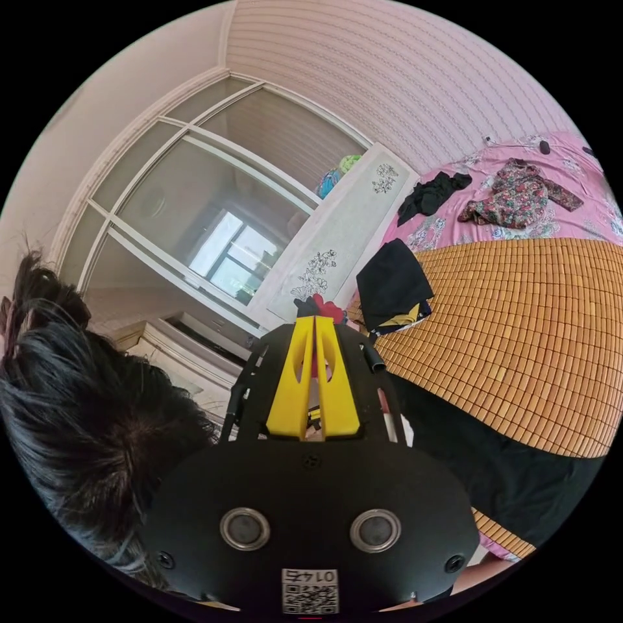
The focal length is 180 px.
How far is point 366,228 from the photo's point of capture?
1083 millimetres

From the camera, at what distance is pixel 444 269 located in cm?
59.1

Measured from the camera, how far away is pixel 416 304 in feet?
1.669

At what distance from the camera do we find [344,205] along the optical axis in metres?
1.038

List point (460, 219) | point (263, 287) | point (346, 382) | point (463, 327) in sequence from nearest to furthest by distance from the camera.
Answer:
point (346, 382) → point (463, 327) → point (460, 219) → point (263, 287)

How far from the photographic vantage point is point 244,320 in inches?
43.12

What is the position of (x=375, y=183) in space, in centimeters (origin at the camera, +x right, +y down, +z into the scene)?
(45.4, -97.6, 106.6)

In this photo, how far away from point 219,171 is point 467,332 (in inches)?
63.11

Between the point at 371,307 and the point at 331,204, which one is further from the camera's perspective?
the point at 331,204

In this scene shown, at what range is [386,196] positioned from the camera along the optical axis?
1.093 m

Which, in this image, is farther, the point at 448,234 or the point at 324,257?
the point at 324,257

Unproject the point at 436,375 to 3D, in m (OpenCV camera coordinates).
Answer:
(0.354, 0.163, 0.438)

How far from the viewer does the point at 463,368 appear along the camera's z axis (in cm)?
37.5

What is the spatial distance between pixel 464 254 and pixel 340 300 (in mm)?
714

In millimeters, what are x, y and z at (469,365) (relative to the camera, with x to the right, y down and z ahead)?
(411, 122, 364)

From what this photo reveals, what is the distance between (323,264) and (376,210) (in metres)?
0.570

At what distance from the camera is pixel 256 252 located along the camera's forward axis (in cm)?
110.1

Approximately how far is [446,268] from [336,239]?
66.4 cm

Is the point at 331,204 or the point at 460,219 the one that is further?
the point at 331,204

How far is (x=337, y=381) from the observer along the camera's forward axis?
7.5cm

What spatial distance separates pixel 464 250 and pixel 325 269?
733mm

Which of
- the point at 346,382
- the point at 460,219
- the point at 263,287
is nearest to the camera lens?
the point at 346,382

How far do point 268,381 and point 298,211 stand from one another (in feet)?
4.158
